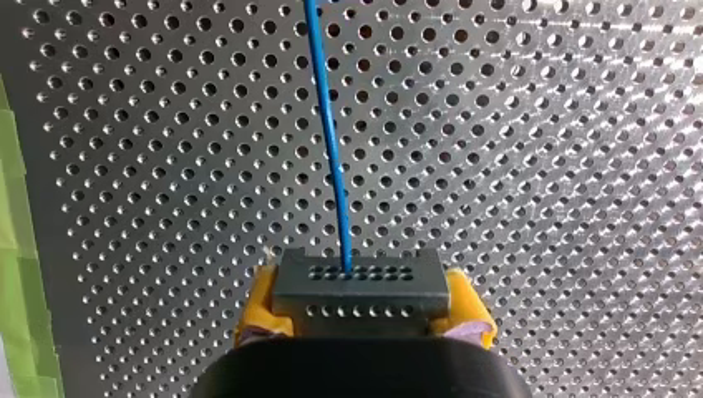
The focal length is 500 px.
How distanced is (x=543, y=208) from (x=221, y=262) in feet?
0.807

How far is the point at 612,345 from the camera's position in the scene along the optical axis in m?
0.425

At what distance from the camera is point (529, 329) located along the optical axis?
416mm

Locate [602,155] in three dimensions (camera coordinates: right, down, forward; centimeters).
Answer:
(17.4, -4.1, 35.1)

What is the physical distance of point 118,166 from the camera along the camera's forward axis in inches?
13.82

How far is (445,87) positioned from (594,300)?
217 mm

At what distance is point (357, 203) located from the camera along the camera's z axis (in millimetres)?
370

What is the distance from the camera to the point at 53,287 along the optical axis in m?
0.393

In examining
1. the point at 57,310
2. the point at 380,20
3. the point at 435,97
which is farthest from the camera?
the point at 57,310

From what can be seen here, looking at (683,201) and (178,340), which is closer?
(683,201)

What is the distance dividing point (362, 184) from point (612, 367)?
0.911 feet

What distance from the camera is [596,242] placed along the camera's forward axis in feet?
1.251

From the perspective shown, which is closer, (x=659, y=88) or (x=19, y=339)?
(x=659, y=88)

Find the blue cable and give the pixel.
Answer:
(329, 125)

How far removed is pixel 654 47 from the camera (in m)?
0.320

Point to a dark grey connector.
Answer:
(360, 281)

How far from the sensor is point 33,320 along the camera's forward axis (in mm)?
407

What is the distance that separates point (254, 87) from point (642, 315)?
1.165ft

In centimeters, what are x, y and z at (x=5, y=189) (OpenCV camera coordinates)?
(-24.8, -1.7, 35.7)
